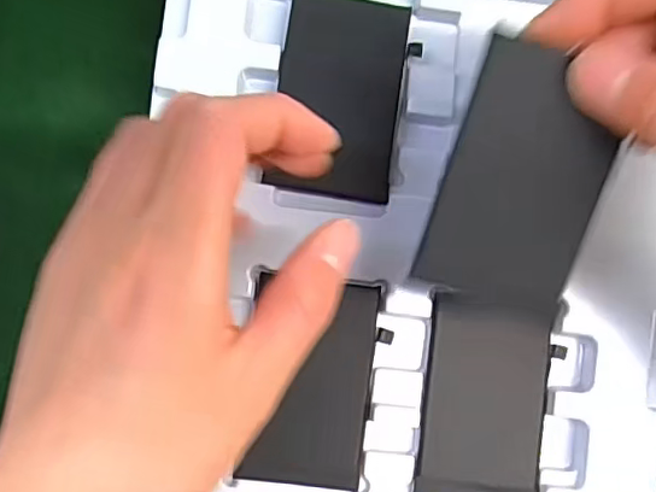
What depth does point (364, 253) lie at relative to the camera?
26.7 cm

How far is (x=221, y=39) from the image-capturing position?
26.8 centimetres

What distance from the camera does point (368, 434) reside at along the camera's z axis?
0.276m

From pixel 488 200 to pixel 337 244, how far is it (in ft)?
0.160

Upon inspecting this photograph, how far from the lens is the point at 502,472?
0.860 feet

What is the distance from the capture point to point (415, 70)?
0.273m

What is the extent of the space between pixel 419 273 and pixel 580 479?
12.0cm

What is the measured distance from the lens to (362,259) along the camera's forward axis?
0.267 meters

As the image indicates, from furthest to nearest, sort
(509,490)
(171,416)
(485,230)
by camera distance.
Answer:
(509,490)
(485,230)
(171,416)

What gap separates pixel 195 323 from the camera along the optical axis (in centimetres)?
17.4

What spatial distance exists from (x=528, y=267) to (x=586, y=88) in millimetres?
56

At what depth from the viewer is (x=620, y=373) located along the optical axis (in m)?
0.264

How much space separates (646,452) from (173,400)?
0.192m

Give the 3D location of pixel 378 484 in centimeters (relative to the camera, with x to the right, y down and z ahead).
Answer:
(2.0, 9.4, 26.3)

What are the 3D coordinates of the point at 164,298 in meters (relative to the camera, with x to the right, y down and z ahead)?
(-0.041, 0.013, 0.169)

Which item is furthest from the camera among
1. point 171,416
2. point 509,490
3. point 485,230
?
point 509,490

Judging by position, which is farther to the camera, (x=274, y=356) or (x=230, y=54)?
(x=230, y=54)

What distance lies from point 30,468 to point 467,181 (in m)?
0.147

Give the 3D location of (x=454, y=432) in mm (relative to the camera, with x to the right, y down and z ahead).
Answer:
(50, 74, 263)

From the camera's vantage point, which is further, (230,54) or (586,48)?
(230,54)

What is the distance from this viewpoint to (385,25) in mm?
277
